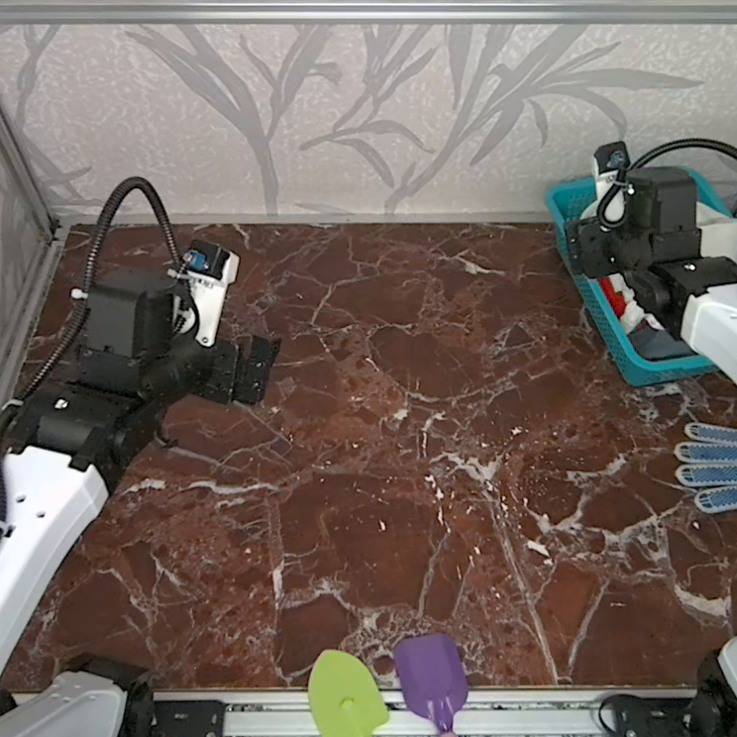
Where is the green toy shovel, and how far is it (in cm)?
(348, 712), 76.3 cm
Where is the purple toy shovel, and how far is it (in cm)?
(432, 669), 79.0 cm
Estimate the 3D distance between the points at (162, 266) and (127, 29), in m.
0.366
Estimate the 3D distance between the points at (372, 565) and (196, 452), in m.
0.275
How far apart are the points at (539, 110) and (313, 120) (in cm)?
35.2
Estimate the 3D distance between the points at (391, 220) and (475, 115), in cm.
23.8
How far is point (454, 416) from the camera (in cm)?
100.2
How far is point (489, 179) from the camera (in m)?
1.233
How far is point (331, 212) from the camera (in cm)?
127.9
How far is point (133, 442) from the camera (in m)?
0.546
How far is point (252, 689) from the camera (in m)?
0.787
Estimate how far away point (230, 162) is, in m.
1.198
